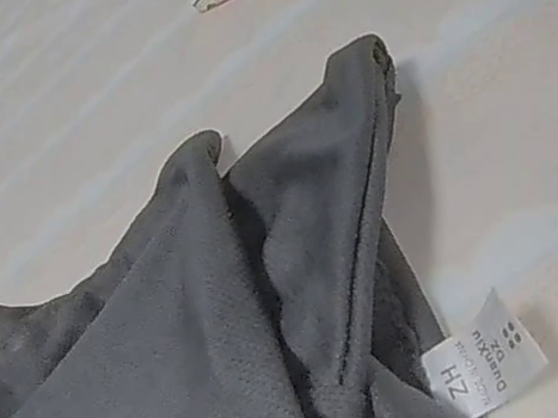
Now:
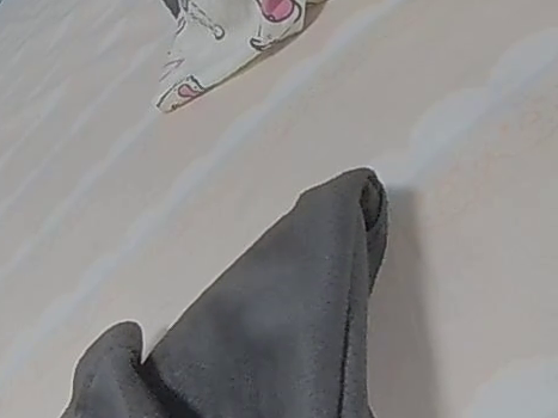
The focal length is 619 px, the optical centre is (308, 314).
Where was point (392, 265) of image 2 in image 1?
[411, 130]
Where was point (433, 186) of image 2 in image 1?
[454, 71]
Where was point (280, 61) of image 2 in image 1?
out of view
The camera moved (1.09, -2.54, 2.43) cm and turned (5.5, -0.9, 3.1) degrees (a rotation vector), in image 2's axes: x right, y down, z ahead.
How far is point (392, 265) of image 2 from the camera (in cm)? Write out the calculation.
Match in image 1: (411, 130)
Lens distortion: small
Without the rotation = (411, 130) rotated by (-5.5, 0.9, -3.1) degrees = (410, 187)
Shift in y = 187 - 265 = -78 px
Pixels from centre = 187 - 314 = -127 px
Depth = (focal length * move down - pixels from centre * move ahead) / shift = (619 * (-2.54) - (-127) * 2.43) / (-78) = (-1572.26 - (-308.61)) / (-78) = -1263.65 / (-78) = 16.2 cm
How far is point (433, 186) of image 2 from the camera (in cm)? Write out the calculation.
Match in image 1: (454, 71)
Lens distortion: too large to triangulate
Depth by eye ~ 16.3 cm
